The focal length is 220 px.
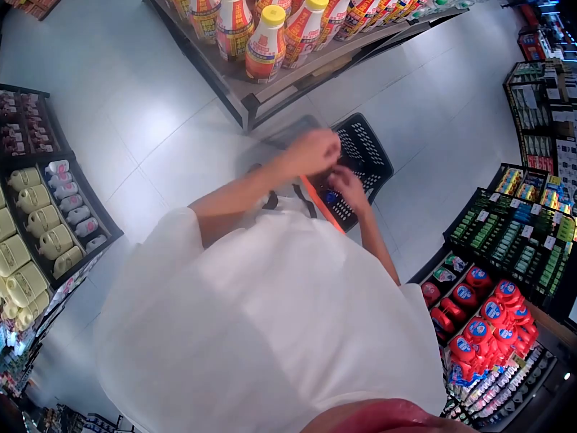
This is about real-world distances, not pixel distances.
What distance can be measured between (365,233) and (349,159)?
3.170 ft

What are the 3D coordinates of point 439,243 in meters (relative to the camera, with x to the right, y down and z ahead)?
(1.544, 0.301, 1.901)

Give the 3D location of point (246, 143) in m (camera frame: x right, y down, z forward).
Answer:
(-0.264, -0.459, 1.346)

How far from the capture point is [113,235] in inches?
47.98

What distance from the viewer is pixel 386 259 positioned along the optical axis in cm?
47.4

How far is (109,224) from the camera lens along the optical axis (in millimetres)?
1202

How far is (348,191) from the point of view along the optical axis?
0.529 meters

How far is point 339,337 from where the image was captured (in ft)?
0.654

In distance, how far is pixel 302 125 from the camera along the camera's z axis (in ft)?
4.750

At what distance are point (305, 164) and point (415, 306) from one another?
33.6 cm

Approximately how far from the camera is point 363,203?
20.56 inches

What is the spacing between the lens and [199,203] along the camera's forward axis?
0.383 m

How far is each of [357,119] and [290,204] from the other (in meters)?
0.701

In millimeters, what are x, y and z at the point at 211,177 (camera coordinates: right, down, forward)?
(-494, -246, 1364)

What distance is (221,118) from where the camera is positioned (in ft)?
4.123

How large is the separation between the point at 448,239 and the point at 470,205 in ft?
1.555

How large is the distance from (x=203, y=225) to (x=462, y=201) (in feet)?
8.001
